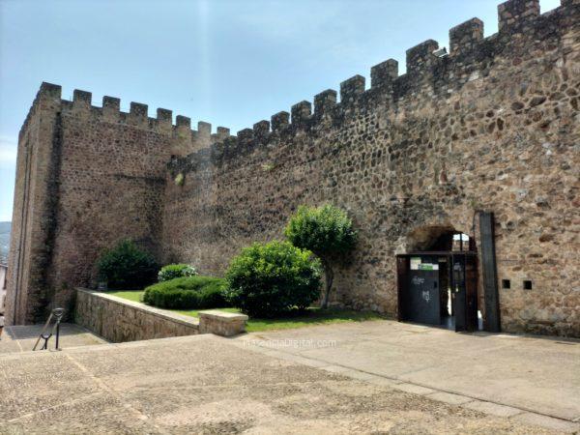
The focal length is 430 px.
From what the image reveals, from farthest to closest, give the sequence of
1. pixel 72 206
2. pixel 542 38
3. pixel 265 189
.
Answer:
1. pixel 72 206
2. pixel 265 189
3. pixel 542 38

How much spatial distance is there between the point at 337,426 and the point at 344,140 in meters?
10.2

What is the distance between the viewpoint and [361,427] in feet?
11.3

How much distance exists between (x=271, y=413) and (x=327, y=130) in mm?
10623

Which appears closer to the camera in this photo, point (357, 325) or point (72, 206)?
point (357, 325)

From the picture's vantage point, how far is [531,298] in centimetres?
790

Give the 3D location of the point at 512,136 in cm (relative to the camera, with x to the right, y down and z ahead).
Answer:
(443, -160, 849)

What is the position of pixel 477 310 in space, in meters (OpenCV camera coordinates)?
(3.78, 1.89, 8.64)

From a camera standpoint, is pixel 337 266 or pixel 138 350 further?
pixel 337 266

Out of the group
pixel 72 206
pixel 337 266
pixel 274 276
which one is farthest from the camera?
pixel 72 206

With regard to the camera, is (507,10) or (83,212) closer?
(507,10)

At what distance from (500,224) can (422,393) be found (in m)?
5.38

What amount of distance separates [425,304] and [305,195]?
18.3 feet

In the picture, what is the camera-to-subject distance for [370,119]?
11898 mm

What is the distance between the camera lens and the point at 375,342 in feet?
24.0

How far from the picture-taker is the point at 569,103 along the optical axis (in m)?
7.66

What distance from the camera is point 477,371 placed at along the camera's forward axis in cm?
515

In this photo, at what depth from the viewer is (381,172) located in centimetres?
1145

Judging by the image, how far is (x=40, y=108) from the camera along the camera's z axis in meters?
19.9

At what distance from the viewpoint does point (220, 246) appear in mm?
18078

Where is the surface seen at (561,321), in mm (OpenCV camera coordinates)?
(4734, 1814, 7461)

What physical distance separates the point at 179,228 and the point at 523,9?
56.3 ft

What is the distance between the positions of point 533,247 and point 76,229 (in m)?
19.2
